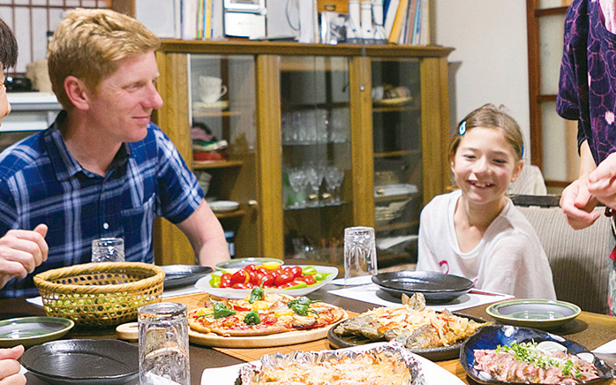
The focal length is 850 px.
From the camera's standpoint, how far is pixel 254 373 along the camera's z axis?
119cm

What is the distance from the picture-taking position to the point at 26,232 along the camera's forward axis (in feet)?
5.77

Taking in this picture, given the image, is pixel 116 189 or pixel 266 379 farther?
pixel 116 189

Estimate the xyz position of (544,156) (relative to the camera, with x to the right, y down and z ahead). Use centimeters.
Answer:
(118, -18, 413)

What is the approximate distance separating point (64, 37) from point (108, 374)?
1205 millimetres

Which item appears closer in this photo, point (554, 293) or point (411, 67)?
point (554, 293)

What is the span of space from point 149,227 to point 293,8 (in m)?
2.05

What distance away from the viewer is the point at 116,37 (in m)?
2.22

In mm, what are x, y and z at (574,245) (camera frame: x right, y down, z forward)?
(740, 149, 2300)

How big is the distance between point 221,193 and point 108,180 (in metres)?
1.97

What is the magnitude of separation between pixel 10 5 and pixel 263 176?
4.38 ft

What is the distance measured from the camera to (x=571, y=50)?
1.85 metres

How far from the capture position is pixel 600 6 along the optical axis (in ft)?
5.73

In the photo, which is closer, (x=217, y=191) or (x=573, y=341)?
(x=573, y=341)

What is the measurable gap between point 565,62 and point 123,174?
3.85 ft

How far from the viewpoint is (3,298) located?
2065 mm

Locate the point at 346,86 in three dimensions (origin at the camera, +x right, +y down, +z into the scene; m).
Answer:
(0.20, -0.53, 4.26)

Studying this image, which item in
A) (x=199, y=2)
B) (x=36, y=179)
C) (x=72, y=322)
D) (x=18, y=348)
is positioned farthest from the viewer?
(x=199, y=2)

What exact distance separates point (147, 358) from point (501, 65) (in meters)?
3.36

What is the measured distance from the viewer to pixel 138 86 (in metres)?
2.22

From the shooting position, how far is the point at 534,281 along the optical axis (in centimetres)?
218

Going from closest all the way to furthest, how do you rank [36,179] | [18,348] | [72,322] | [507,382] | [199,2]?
1. [507,382]
2. [18,348]
3. [72,322]
4. [36,179]
5. [199,2]

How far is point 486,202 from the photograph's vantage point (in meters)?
2.33
